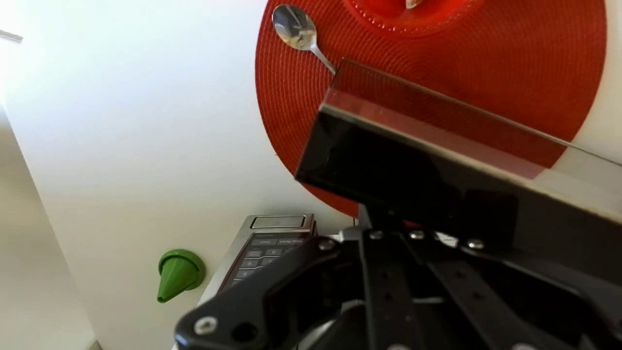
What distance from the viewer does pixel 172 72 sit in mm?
427

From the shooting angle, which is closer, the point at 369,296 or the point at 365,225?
the point at 369,296

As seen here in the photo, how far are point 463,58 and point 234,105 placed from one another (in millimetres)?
266

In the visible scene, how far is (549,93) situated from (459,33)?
0.12 m

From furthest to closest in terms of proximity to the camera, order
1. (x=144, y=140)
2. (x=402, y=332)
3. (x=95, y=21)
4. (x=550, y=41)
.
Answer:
(x=144, y=140) → (x=95, y=21) → (x=550, y=41) → (x=402, y=332)

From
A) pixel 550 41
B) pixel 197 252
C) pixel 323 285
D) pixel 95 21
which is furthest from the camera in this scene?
pixel 197 252

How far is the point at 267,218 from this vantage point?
17.76 inches

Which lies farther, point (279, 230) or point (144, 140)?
point (144, 140)

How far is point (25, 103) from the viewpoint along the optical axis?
464mm

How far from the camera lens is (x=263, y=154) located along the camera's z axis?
455 mm

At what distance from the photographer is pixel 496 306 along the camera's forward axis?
0.08m

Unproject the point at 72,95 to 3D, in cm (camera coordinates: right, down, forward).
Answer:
(-30.6, -10.5, 45.2)

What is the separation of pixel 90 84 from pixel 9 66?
0.11 meters

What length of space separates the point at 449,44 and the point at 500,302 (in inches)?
13.95

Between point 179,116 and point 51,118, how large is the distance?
0.581 feet

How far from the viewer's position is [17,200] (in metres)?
0.86

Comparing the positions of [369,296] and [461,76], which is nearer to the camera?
[369,296]

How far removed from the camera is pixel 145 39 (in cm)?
41.5

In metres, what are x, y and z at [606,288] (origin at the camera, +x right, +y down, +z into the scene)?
(0.080, 0.030, 0.098)

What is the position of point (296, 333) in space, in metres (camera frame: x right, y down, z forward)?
(-0.005, 0.047, 0.108)

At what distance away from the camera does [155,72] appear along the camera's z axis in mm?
429

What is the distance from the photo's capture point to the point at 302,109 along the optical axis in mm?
425

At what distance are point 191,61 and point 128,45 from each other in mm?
78
